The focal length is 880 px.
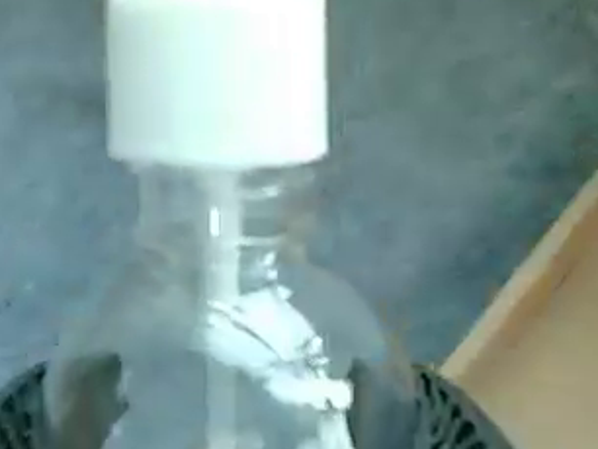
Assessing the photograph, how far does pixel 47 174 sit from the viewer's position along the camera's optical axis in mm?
336

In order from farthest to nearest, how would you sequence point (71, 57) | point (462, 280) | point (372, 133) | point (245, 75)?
1. point (71, 57)
2. point (372, 133)
3. point (462, 280)
4. point (245, 75)

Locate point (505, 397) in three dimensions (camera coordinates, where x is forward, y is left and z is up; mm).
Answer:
(278, -64, -54)

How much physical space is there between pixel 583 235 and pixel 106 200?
168mm

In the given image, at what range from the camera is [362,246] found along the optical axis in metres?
0.31

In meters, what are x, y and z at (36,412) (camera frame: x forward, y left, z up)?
(0.107, 0.032, -0.023)

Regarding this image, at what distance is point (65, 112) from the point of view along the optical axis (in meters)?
0.35

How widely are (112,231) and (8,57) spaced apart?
0.332 feet

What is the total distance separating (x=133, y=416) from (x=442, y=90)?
26.1 centimetres

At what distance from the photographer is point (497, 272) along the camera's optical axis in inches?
11.77

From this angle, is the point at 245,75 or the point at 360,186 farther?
the point at 360,186

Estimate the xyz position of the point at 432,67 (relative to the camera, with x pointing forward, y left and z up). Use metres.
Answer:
(0.342, -0.052, 0.061)

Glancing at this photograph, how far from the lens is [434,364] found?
28.6cm

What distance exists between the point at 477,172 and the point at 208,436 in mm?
238

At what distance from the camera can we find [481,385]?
0.28 m

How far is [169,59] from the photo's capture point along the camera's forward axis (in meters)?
0.09

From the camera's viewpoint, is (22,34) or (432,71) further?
(22,34)

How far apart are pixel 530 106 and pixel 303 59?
25.2 centimetres

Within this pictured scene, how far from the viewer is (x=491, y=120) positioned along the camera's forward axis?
0.33m

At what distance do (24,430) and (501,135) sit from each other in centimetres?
25.1

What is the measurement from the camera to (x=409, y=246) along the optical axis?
0.31 meters

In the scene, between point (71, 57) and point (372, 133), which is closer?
point (372, 133)

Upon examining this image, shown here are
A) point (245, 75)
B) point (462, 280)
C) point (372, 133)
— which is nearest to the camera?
point (245, 75)
